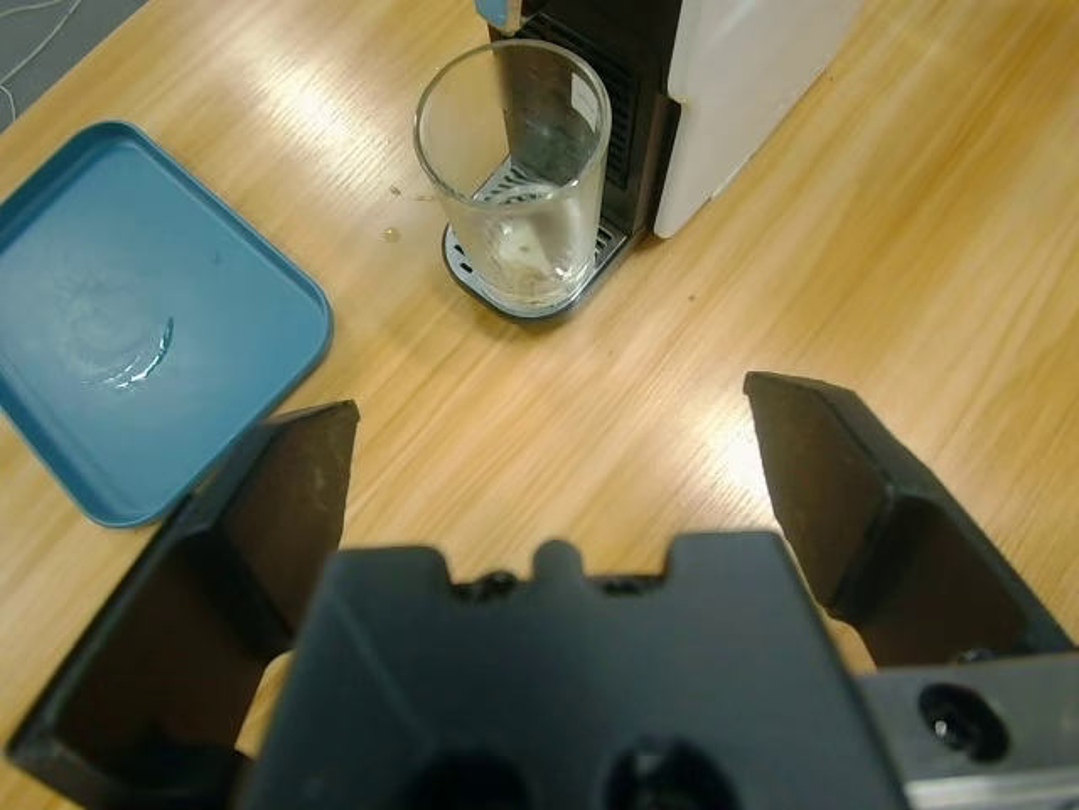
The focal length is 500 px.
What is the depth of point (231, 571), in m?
0.077
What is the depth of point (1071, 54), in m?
0.307
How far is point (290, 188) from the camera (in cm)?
30.8
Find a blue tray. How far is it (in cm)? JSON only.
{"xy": [159, 328], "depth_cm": 28.9}
